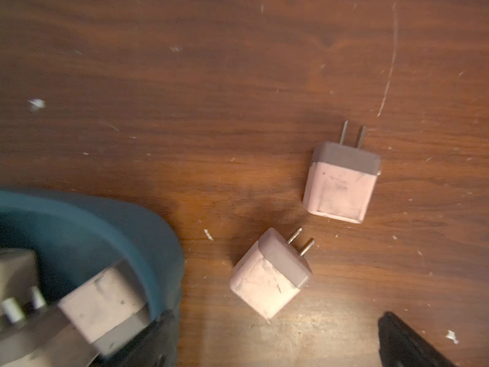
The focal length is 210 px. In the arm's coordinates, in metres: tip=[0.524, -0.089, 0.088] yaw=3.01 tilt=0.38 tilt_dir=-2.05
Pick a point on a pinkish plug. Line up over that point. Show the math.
Pinkish plug: at (271, 273)
Where the gripper would land: (267, 268)
Offset right in the image: about 0.003 m
Offset up in the image: about -0.004 m
Image right, in the arm's axes = (cos(yaw), sin(yaw)) = (cos(3.01), sin(3.01)) = (-0.991, 0.131)
Image up, in the arm's axes = (-sin(yaw), cos(yaw)) = (-0.131, -0.991)
Move = offset right * image right + offset up * image up = 0.003 * (-0.991, 0.131) + (-0.004) * (-0.131, -0.991) = (-0.002, 0.004) m
Goal = tip + move = (0.524, -0.089) + (-0.002, 0.004) = (0.522, -0.085) m
Distance to move = sqrt((-0.002)^2 + 0.004^2) = 0.004 m
Lined up already (within 0.02 m)? 0.004 < 0.02, so yes
